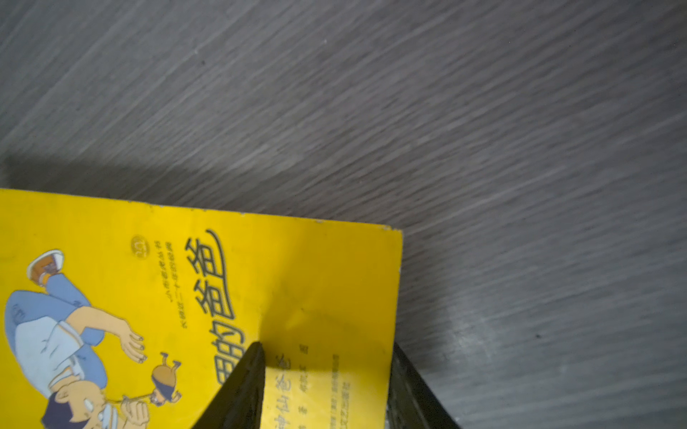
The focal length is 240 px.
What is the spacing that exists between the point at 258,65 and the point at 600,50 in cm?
10.8

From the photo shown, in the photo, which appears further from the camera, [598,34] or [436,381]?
[436,381]

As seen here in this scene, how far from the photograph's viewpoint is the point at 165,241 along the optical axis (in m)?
0.10

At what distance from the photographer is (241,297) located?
9.1 centimetres

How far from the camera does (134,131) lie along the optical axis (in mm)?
108

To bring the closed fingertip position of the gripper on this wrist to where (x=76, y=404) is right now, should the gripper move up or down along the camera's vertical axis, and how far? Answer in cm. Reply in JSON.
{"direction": "down", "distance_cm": 3.6}

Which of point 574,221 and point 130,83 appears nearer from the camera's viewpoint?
point 574,221

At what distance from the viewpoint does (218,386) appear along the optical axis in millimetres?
100

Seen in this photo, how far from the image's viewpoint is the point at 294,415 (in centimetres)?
9.2

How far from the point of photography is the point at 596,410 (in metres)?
0.08

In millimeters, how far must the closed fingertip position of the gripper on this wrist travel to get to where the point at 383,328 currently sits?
28

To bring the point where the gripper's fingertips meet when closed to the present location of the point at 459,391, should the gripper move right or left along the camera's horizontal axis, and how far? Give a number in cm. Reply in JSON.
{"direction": "right", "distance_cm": 5.1}

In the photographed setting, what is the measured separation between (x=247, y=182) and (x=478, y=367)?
111mm

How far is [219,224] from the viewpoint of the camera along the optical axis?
89 mm

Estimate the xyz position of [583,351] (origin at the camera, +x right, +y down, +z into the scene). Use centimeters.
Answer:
(8.6, 4.2, 8.1)

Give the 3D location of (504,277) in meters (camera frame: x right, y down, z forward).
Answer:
(0.061, 0.020, 0.083)

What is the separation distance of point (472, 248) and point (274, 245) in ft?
0.23

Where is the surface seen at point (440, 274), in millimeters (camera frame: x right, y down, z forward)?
(41, 20, 88)

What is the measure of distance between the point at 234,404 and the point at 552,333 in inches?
4.09

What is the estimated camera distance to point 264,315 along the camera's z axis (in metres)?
0.09

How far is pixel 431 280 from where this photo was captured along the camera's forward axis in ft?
0.29

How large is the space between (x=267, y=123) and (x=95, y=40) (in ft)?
0.29

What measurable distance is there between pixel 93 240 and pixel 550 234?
17.7 centimetres

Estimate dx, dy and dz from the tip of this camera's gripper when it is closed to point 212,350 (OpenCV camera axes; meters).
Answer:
(-0.046, 0.000, 0.004)
